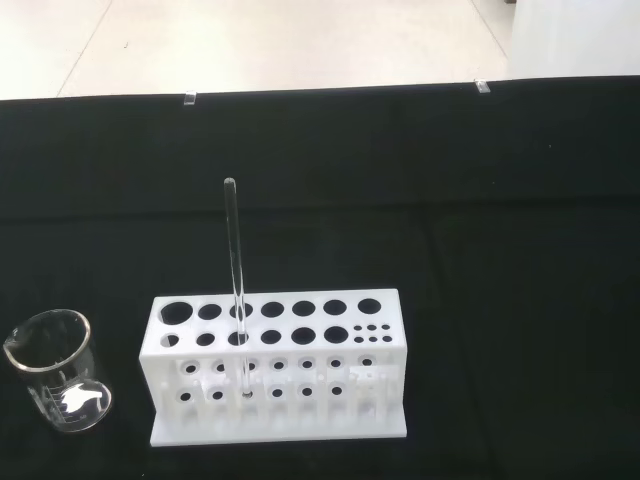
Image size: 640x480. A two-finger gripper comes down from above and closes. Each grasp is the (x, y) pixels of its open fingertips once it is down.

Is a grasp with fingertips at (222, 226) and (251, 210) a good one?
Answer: Yes

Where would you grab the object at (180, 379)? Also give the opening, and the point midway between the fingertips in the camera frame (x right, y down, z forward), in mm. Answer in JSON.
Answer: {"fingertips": [[223, 243], [262, 171]], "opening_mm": 90, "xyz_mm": [-59, -27, 456]}

